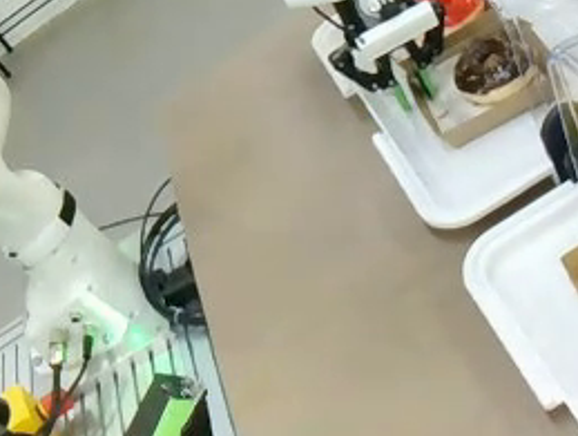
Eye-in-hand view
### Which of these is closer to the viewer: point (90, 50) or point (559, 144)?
Point (559, 144).

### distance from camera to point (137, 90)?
316.3cm.

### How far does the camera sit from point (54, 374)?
105.7cm.

